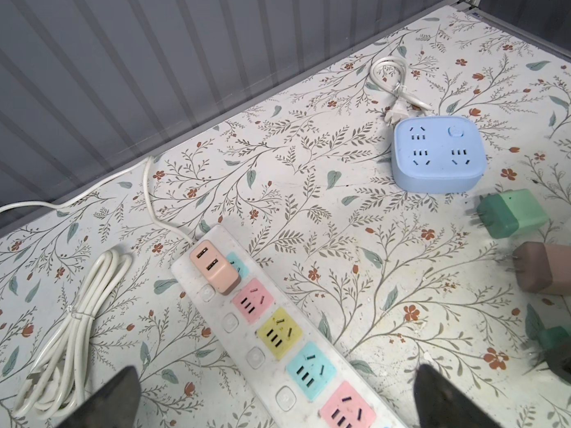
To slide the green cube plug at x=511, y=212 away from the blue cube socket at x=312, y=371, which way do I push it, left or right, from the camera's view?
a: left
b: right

b

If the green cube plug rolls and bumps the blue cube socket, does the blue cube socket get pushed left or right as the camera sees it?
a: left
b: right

a

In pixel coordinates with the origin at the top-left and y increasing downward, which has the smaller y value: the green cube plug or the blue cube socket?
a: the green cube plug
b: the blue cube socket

a

